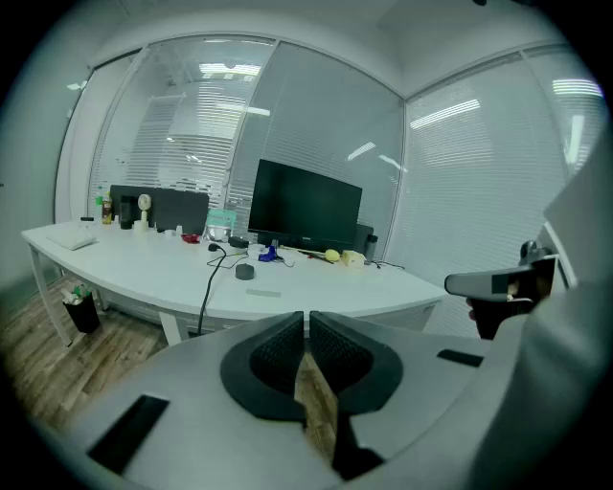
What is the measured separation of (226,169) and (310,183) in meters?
0.484

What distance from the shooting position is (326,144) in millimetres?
852

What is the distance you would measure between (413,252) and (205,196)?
139.1 centimetres

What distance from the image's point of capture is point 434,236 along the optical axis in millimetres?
773

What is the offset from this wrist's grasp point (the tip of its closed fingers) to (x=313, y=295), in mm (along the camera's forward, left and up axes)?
(307, -16, -104)

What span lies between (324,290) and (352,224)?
1.706 ft

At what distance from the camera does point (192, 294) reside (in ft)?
0.917

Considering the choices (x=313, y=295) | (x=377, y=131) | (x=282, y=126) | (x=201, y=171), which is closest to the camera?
(x=313, y=295)

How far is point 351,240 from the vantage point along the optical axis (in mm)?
862

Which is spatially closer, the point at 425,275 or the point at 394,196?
the point at 425,275

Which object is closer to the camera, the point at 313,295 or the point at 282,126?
the point at 313,295

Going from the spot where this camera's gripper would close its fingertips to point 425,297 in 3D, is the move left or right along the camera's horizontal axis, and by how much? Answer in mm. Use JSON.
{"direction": "right", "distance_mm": 519}

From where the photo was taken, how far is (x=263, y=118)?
2.331 ft

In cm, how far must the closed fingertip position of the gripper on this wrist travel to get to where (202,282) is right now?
37.2

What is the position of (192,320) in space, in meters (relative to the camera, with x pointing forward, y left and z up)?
(0.243, 0.245, -0.168)

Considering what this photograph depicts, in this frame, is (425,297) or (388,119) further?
(388,119)

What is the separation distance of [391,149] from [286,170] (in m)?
0.986

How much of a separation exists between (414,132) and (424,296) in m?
1.358

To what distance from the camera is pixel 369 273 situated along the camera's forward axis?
0.734 metres

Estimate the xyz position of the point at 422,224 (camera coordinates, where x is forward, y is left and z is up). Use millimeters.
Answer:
(865, -838, 132)

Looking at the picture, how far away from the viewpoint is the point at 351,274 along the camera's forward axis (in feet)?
2.193

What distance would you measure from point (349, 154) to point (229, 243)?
955mm

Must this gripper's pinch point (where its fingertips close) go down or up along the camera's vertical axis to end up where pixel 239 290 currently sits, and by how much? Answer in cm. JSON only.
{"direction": "down", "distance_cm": 7.3}

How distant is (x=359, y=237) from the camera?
0.999 m

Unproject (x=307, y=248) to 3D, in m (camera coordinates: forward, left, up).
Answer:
(0.906, -0.015, -0.035)

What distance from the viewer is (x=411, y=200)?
3.180ft

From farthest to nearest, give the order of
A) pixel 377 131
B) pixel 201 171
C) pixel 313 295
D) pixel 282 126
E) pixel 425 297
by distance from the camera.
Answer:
pixel 377 131 > pixel 282 126 > pixel 201 171 > pixel 425 297 > pixel 313 295
